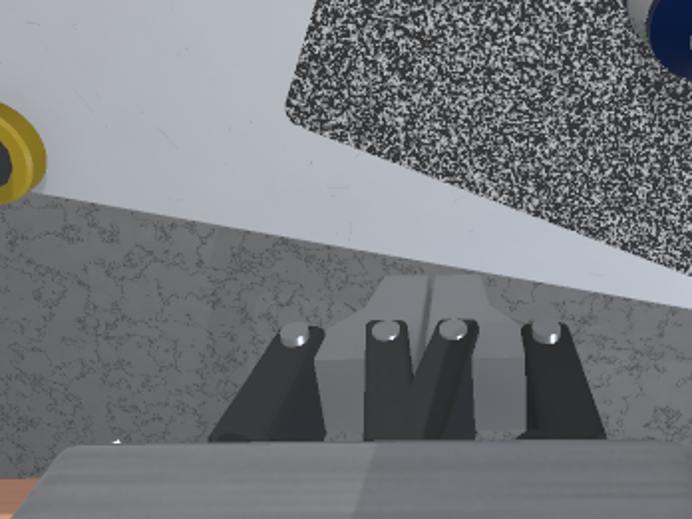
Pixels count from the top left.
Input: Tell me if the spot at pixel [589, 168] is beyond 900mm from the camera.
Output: No.
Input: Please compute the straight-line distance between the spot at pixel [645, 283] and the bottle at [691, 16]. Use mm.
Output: 285mm.
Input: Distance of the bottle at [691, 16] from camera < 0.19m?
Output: No.
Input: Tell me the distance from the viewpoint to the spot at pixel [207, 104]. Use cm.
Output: 54.7cm.
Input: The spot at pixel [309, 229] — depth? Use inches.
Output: 23.3in.
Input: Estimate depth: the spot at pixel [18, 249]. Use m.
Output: 1.965m.
